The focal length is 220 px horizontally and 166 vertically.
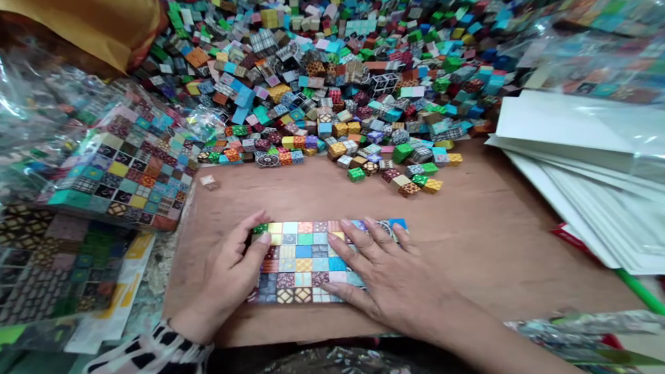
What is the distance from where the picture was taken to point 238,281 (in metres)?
0.207

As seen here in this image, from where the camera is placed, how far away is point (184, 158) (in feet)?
1.124

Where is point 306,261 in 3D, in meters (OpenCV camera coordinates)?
(-0.033, 0.121, 0.262)

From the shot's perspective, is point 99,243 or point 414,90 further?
point 414,90

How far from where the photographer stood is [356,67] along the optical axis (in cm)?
38.1

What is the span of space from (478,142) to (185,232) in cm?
52.3

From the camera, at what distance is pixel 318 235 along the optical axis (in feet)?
0.931

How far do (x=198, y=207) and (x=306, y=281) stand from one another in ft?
0.740

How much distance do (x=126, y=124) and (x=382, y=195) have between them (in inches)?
14.73

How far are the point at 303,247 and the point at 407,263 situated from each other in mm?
121

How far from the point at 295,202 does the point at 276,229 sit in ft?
0.229

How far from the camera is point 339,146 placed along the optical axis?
1.169 feet

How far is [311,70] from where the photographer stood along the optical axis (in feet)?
1.210

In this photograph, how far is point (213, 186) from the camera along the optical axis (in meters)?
0.346

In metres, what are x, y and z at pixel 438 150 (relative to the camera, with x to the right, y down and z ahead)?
(0.170, -0.078, 0.385)

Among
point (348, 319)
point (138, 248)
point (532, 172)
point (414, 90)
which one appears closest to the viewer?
point (348, 319)

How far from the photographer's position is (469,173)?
1.244 feet

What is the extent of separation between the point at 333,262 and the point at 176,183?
28.3 centimetres

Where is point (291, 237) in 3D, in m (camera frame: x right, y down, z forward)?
(-0.055, 0.088, 0.280)

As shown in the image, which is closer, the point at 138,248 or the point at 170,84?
the point at 138,248

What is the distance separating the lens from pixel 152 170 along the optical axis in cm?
28.1

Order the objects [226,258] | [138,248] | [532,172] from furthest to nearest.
[532,172]
[138,248]
[226,258]

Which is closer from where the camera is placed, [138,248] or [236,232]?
[236,232]
